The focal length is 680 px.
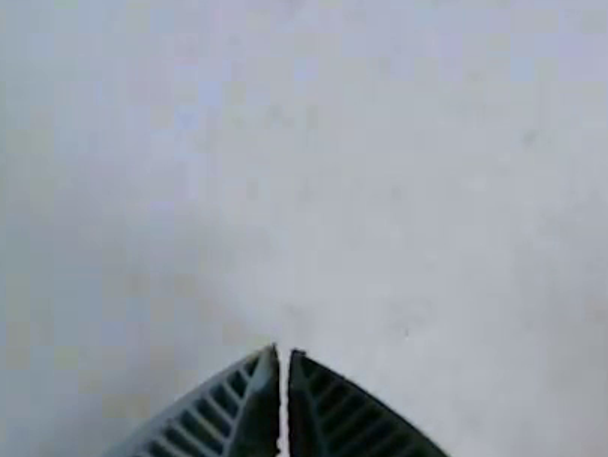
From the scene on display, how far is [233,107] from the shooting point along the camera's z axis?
0.526 ft

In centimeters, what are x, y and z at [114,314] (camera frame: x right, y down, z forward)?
(-4.1, 1.9, 14.8)

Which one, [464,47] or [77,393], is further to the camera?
[464,47]

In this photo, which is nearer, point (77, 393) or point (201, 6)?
point (77, 393)

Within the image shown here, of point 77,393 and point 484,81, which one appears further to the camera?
point 484,81

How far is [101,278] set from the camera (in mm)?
150

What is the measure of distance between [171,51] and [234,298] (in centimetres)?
6.0

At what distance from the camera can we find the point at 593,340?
6.13 inches

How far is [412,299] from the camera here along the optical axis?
15.4 centimetres

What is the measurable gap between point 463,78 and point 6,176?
10.9 centimetres

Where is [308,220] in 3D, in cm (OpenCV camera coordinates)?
(0.1, -0.2, 15.6)

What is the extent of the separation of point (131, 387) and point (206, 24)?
8.6 cm

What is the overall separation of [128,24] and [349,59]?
0.173 feet

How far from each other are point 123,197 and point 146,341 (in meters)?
0.03

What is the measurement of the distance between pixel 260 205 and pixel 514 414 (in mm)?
74

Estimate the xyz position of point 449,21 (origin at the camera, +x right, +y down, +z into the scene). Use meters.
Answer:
(0.036, -0.051, 0.169)

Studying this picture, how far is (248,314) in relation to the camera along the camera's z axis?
0.15 meters

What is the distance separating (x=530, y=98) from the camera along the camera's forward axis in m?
0.17

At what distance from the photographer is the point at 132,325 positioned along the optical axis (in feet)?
0.49

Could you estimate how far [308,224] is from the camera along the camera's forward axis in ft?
0.51

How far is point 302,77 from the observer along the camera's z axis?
163mm
